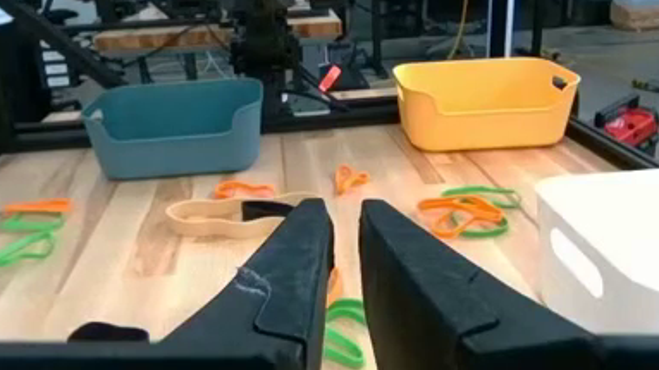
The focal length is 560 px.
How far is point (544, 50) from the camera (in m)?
4.746
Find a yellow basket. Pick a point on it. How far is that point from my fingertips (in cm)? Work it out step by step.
Where the fingertips would meet: pixel (354, 228), depth ≈ 10.9 cm
Yellow basket: pixel (491, 86), depth ≈ 75.1 cm
Forward = object depth - fingertip depth = 75.1 - 10.9 = 64.2 cm
Right of the fingertips ≈ 24.6 cm
Down from the fingertips ≈ -8.0 cm
Straight-line distance = √(forward² + right² + down²) = √(64.2² + 24.6² + (-8.0)²) = 69.2 cm
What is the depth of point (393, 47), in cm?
391.0
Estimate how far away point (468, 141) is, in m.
0.648
